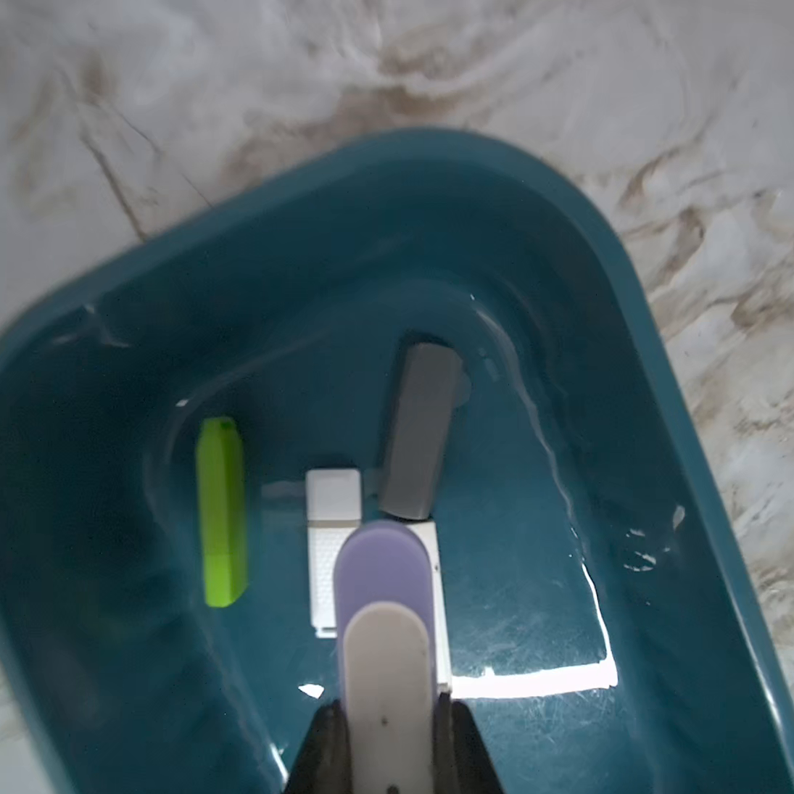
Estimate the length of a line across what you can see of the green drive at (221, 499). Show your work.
Physical size ≈ 5.8 cm
Opposite edges: (217, 418), (227, 606)
Size in the image = √((227 - 217)² + (606 - 418)²) = 188 px
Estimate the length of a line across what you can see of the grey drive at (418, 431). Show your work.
Physical size ≈ 1.9 cm
Opposite edges: (391, 425), (447, 438)
Size in the image = √((447 - 391)² + (438 - 425)²) = 57 px
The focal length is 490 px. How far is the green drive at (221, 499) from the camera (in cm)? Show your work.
Depth = focal length × physical size / size in the image = 490 × 5.8 / 188 = 15.1 cm
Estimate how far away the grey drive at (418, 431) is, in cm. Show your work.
Depth = focal length × physical size / size in the image = 490 × 1.9 / 57 = 16.3 cm
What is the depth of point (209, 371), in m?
0.166
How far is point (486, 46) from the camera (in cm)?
16.0
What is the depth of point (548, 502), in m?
0.167
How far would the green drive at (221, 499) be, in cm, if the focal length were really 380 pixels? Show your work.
Depth = focal length × physical size / size in the image = 380 × 5.8 / 188 = 11.7 cm
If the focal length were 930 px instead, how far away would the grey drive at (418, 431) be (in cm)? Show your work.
Depth = focal length × physical size / size in the image = 930 × 1.9 / 57 = 31.0 cm
